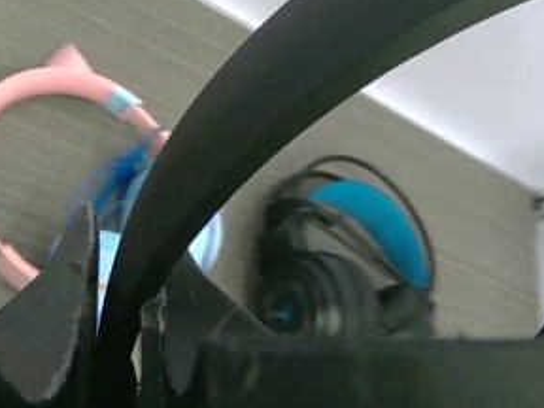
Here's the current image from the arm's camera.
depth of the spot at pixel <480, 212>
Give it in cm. ~90.4 centimetres
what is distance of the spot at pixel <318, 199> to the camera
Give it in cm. ~67.1 centimetres
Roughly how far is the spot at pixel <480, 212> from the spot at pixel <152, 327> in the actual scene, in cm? ~84.3 centimetres
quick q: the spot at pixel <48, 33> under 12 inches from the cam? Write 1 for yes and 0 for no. 0
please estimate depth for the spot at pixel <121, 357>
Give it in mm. ~105 millimetres
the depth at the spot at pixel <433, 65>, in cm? ~79.8 centimetres
